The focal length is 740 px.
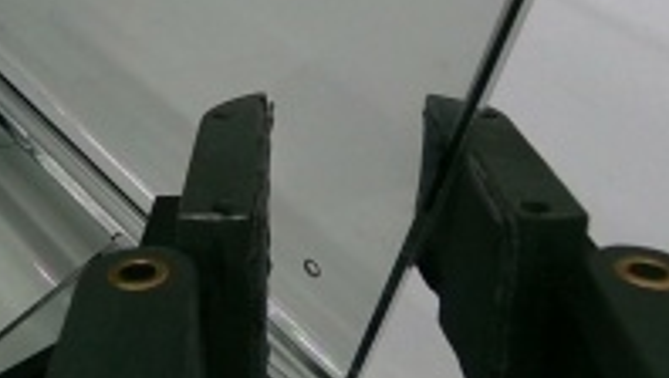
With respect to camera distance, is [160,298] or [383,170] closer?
[160,298]

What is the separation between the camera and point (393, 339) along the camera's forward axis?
0.576 ft

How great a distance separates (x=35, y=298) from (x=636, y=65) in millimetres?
180

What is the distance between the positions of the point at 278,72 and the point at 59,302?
10.6cm

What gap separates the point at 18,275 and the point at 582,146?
5.97 inches

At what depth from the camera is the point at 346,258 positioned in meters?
0.101

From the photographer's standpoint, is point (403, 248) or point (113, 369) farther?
point (403, 248)

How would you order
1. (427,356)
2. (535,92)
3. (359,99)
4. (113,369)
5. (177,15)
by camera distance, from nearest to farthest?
(113,369) → (359,99) → (177,15) → (427,356) → (535,92)

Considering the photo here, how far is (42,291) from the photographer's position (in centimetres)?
17.7

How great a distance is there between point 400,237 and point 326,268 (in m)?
0.015

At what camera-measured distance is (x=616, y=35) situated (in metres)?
0.229

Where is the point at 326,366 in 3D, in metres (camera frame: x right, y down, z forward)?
(-0.002, 0.026, 0.113)

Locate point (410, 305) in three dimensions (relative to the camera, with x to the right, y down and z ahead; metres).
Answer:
(0.018, 0.027, 0.180)

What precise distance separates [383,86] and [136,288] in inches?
1.52

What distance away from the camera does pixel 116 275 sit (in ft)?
0.217

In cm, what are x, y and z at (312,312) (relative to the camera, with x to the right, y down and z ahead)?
(-0.3, 1.8, 11.3)

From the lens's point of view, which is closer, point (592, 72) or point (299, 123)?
point (299, 123)

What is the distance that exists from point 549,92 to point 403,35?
0.143 m

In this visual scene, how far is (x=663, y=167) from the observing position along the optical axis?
20.3cm

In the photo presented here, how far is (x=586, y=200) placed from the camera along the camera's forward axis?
7.73 inches

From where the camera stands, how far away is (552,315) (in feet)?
0.251

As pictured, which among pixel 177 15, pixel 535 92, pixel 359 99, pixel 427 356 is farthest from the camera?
pixel 535 92

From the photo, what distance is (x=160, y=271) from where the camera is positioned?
2.61 inches
